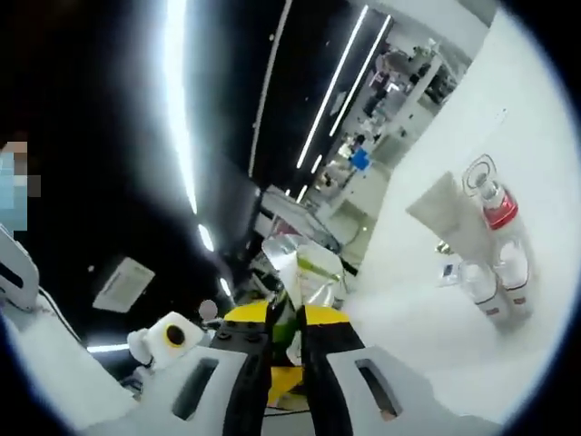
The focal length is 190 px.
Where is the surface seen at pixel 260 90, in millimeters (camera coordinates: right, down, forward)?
(-427, -2001, 2506)

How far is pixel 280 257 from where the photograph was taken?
0.115 metres

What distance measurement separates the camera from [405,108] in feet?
6.785

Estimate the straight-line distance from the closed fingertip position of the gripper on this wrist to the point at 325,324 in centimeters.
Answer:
4.8

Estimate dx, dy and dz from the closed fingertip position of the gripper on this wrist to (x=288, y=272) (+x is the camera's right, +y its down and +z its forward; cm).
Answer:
(-1.1, -2.4, -1.6)

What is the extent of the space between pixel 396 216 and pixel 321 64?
4.199m

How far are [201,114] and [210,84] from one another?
420 millimetres

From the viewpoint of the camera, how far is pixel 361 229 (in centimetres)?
349.6

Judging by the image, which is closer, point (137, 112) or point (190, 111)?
point (137, 112)

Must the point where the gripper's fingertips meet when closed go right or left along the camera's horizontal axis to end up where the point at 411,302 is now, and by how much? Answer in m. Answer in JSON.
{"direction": "right", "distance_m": 0.230}

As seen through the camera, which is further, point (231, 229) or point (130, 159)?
point (130, 159)

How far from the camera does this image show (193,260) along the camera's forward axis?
3.602 metres

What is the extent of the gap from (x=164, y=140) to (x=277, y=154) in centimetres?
311.5

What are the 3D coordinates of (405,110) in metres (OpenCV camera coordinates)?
(1.624, -1.494, 1.981)

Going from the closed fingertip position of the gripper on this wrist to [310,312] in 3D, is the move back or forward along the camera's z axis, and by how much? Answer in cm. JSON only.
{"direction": "back", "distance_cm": 3.6}

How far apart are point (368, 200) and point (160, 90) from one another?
3077 millimetres

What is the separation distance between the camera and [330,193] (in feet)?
15.650

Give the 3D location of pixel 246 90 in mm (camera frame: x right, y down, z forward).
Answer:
(-602, -1884, 2333)

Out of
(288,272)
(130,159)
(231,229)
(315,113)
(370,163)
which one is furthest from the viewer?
(315,113)

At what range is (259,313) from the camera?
0.093 metres

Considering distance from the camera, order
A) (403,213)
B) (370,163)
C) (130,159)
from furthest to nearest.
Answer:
(370,163) → (130,159) → (403,213)

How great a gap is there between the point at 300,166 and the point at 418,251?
16.963 ft

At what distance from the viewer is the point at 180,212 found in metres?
2.677

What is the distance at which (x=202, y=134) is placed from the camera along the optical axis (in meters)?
2.302

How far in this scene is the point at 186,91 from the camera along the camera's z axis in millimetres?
1629

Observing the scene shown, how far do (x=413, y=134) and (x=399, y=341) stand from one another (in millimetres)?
2312
